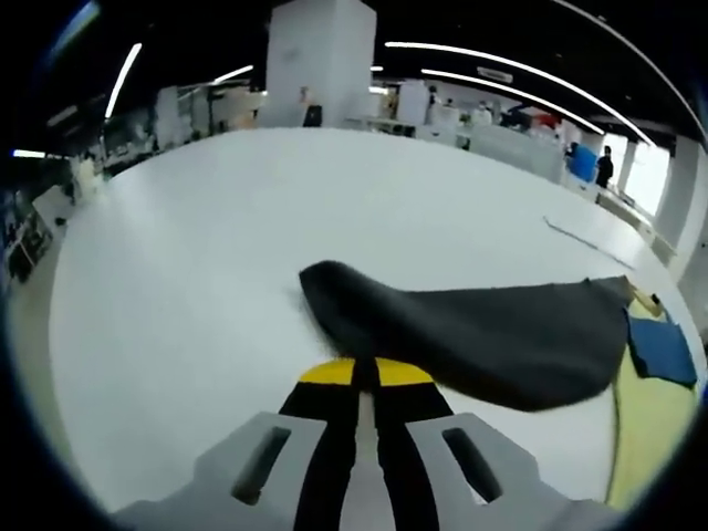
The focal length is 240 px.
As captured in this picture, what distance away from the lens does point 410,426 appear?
2.36 inches

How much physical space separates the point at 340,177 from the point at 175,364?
0.405 meters

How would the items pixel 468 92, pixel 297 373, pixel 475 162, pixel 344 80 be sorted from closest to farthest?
pixel 297 373 → pixel 475 162 → pixel 344 80 → pixel 468 92

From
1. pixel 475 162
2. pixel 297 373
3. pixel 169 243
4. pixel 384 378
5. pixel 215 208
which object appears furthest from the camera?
pixel 475 162

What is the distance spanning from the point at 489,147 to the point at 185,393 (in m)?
1.169

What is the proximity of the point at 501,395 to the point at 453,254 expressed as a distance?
0.533ft

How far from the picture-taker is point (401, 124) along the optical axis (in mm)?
2031

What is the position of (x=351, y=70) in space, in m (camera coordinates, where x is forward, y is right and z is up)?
(2.201, -0.153, 2.373)

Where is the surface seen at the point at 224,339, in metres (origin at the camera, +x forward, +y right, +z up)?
(0.138, -0.099, -0.055)

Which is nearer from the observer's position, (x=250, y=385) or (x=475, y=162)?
(x=250, y=385)

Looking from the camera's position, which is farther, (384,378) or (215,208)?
(215,208)

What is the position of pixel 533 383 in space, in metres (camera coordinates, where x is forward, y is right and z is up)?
(0.105, 0.108, -0.077)

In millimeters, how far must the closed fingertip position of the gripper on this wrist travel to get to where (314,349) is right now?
35

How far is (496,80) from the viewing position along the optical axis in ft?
11.869

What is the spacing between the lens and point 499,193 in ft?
1.426

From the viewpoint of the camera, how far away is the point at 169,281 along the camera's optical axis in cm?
17.5

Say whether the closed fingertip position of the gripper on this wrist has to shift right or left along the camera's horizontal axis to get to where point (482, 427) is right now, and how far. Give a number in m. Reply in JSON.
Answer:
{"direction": "right", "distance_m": 0.041}

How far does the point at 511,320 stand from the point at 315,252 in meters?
0.192

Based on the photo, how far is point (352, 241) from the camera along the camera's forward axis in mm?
252

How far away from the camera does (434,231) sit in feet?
0.925

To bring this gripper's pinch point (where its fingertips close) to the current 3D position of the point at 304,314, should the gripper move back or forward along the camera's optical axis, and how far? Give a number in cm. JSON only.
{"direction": "forward", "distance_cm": 4.1}

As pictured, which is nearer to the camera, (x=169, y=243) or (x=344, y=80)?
(x=169, y=243)

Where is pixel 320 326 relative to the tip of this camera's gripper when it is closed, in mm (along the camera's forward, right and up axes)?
(31, -27, 6)

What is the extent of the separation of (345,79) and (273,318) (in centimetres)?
302.4

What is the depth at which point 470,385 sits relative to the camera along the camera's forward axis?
119 millimetres

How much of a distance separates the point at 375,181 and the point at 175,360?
1.330ft

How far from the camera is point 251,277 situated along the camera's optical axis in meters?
0.194
